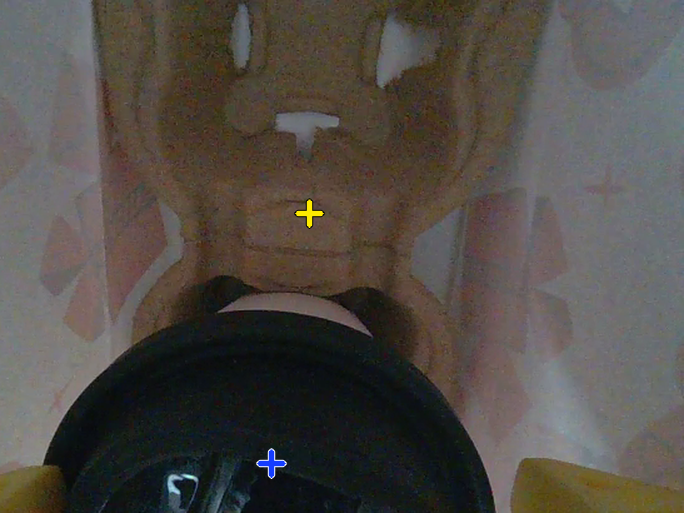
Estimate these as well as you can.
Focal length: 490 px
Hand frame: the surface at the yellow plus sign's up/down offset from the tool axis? A correction of 1.3 inches up.
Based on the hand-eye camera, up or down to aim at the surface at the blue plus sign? Shift up, then it points at the surface at the blue plus sign.
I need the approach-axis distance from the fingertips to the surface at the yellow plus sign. Around 2.8 inches forward.
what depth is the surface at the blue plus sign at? 2.9 inches or so.
